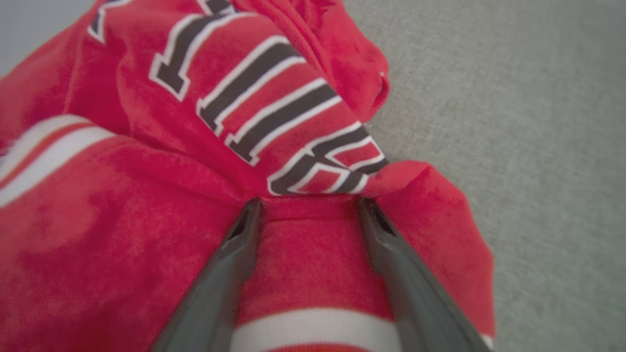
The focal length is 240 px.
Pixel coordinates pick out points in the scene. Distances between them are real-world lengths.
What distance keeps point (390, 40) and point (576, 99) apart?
111 millimetres

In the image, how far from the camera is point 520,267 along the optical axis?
3.72 inches

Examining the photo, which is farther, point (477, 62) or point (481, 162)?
point (477, 62)

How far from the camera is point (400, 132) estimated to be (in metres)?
0.123

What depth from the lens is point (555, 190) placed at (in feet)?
0.347

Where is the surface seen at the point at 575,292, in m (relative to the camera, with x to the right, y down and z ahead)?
(0.106, 0.050, 0.089)

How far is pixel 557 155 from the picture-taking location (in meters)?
0.113

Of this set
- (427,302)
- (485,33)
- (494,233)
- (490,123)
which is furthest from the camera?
(485,33)

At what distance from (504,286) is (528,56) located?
0.454 ft

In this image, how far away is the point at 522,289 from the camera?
0.301 ft

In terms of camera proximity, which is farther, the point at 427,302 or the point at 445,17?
the point at 445,17

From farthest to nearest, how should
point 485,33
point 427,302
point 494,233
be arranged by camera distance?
1. point 485,33
2. point 494,233
3. point 427,302

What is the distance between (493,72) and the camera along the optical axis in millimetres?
137

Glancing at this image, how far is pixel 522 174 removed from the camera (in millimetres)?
110

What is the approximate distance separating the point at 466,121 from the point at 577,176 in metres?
0.056

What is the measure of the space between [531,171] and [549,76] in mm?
70

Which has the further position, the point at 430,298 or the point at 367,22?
the point at 367,22

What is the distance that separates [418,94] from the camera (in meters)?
0.132

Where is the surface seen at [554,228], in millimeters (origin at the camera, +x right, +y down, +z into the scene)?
(106, 26, 99)

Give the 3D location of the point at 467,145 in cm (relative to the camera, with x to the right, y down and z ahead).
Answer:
(7.7, -1.2, 11.7)

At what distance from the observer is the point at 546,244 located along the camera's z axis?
0.319 feet

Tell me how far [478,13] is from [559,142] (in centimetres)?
10.5

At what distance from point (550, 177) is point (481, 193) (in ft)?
0.119
